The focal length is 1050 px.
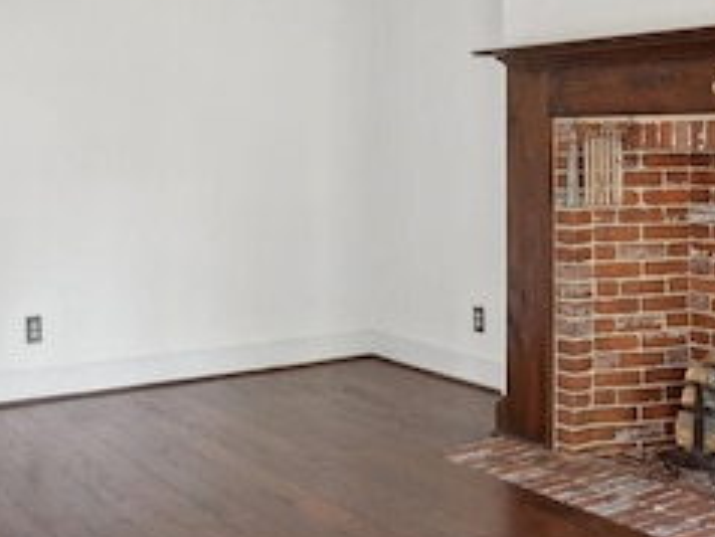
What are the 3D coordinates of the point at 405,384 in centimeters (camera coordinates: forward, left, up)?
(540, -23, -57)

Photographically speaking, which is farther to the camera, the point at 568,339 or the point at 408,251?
the point at 408,251

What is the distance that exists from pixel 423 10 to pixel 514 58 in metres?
1.39

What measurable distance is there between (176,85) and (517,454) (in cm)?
249

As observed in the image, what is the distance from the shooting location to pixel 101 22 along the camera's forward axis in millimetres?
5009

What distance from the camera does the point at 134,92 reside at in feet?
16.9

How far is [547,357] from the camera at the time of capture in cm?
429

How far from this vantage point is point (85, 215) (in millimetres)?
5078

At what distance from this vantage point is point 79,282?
5.09 metres

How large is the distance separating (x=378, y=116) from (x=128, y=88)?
146 centimetres

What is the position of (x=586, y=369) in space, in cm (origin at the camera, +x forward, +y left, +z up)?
(424, -88, -38)

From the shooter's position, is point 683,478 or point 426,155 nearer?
point 683,478

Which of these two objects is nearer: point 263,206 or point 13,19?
point 13,19

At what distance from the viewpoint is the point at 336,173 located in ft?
19.3

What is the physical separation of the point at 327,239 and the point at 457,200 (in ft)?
2.88

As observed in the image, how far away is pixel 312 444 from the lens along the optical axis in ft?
14.3

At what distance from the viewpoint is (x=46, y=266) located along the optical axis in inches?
196

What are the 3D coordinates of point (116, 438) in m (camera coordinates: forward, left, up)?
(4.42, 1.01, -0.70)

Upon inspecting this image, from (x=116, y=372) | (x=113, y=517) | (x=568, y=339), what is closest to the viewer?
(x=113, y=517)

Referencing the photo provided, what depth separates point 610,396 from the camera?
14.1 ft

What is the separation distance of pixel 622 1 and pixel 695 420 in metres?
1.57

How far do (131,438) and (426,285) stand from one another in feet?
6.20

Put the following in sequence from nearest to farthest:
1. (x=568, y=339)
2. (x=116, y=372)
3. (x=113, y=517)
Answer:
(x=113, y=517)
(x=568, y=339)
(x=116, y=372)
